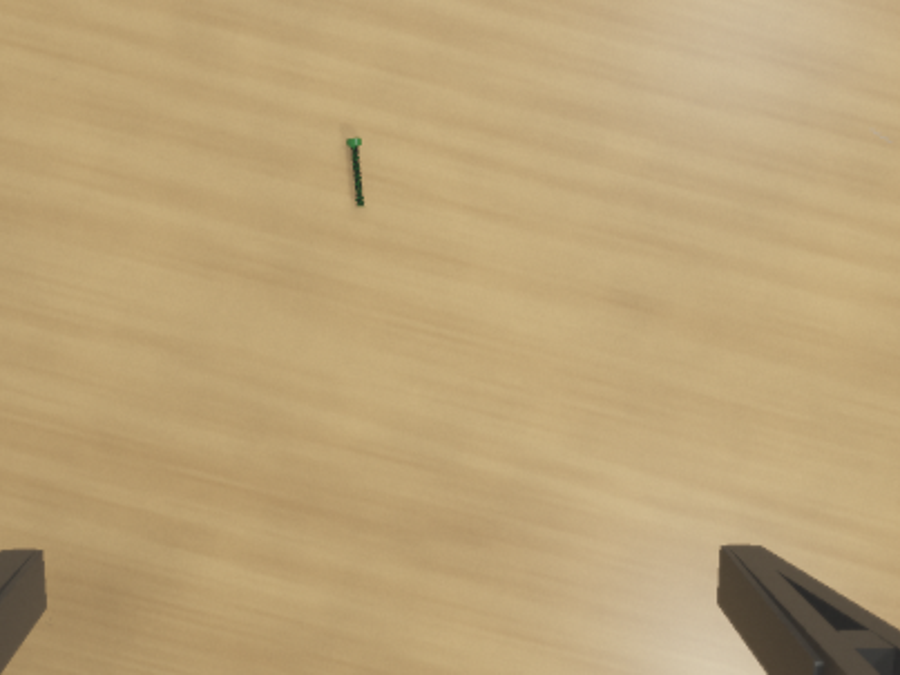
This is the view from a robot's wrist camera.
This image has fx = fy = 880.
I need to move sideways to line up with the bolt located at [356, 168], and the move is 0.8 cm left.
I need to move sideways to line up with point [253, 314], and the move is 4.0 cm left.
I need to move sideways to line up with point [577, 331], and the move is 6.2 cm right.
